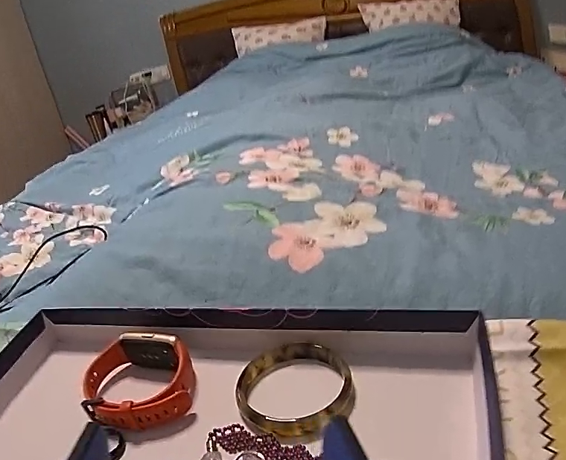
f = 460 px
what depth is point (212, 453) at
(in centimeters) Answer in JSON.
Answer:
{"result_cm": 20.3}
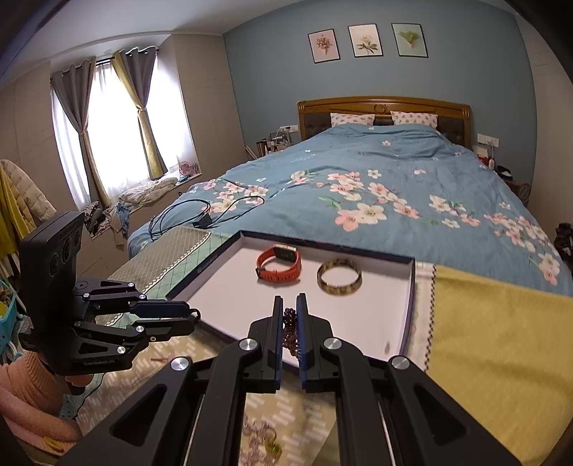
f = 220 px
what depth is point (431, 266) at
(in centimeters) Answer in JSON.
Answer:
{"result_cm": 26.8}
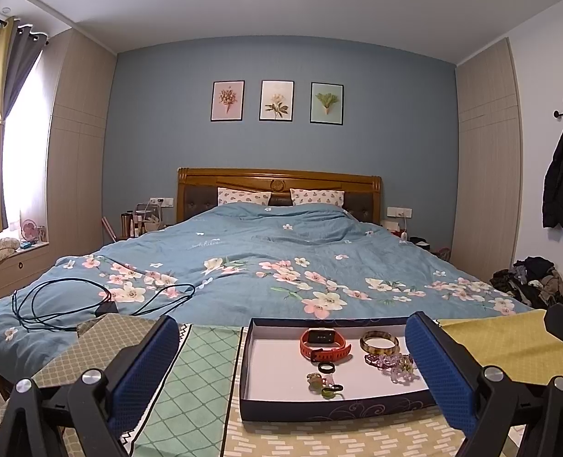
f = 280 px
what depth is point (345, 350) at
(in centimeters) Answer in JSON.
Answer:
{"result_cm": 36.0}
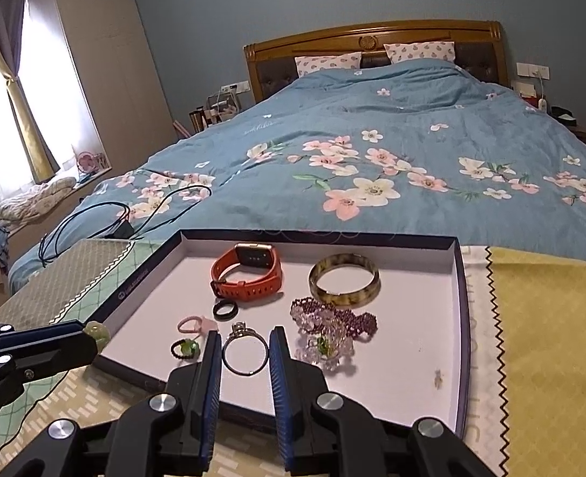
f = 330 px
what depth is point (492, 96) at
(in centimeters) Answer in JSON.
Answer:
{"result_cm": 134.4}
